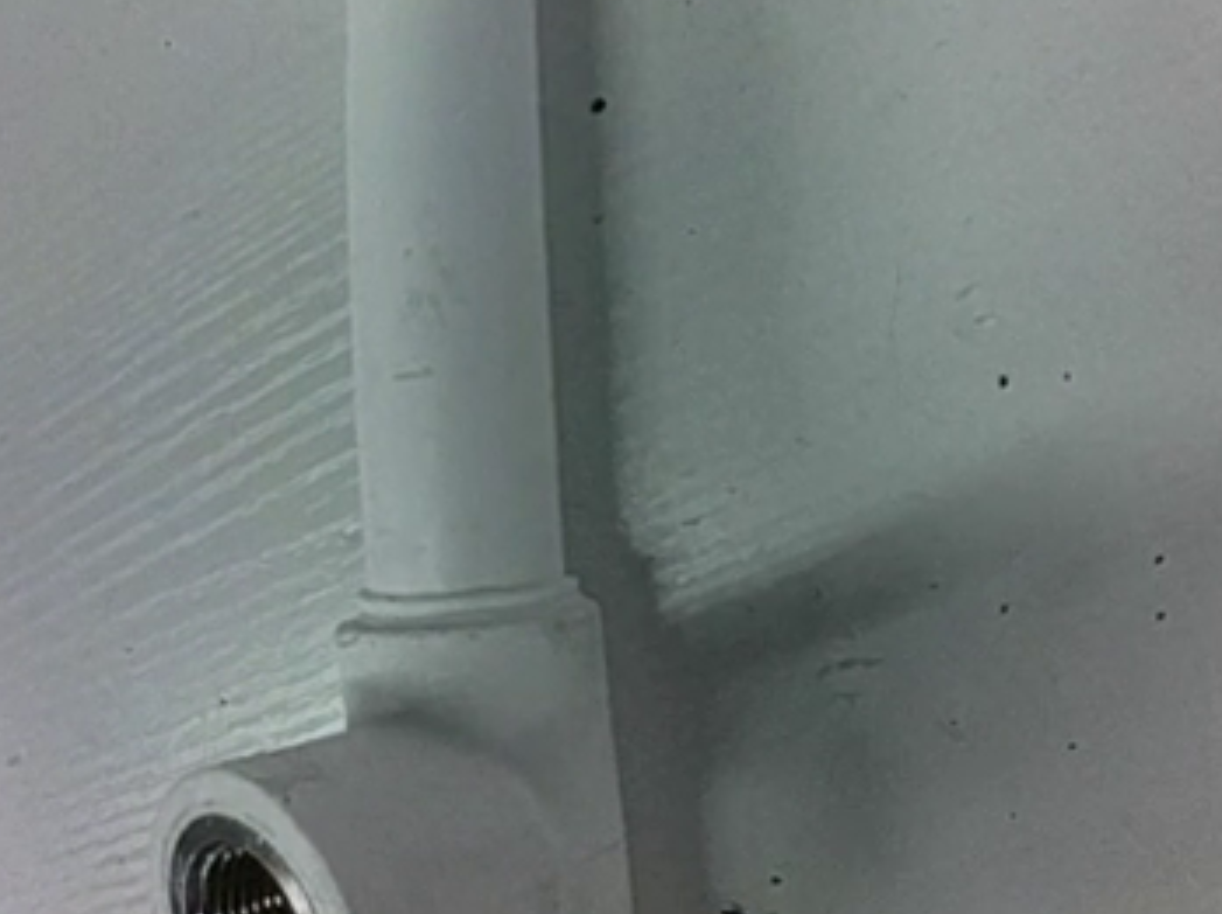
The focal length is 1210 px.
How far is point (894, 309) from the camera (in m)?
0.160
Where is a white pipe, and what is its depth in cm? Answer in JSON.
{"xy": [442, 64], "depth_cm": 14.2}
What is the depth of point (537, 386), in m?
0.147
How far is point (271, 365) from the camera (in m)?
0.172
